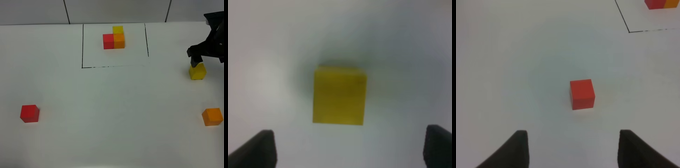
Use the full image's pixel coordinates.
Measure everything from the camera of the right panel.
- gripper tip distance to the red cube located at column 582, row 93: 230 millimeters
